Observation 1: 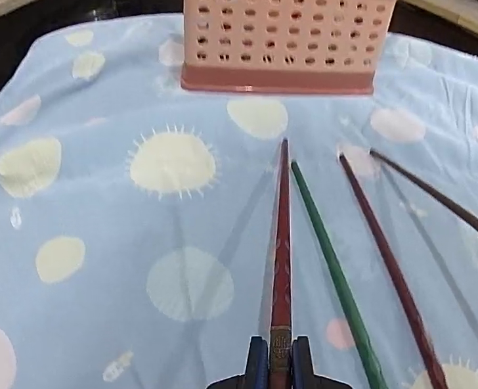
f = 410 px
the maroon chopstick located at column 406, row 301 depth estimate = 21.2 cm
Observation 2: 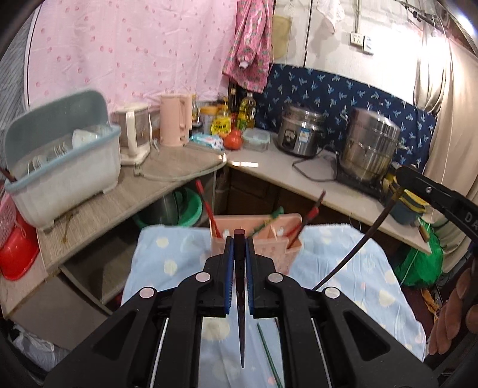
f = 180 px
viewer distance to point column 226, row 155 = 85.2 cm
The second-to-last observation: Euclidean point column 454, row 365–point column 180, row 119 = 25.6 cm
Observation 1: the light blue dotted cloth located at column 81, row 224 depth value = 24.2 cm
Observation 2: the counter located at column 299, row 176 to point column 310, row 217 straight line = 52.2 cm
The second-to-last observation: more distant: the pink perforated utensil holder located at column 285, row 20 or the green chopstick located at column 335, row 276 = the pink perforated utensil holder
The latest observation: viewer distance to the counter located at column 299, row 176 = 77.9 cm
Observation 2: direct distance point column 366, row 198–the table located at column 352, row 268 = 44.5 cm
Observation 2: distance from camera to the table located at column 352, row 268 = 41.2 cm
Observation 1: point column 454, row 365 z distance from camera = 18.5 cm
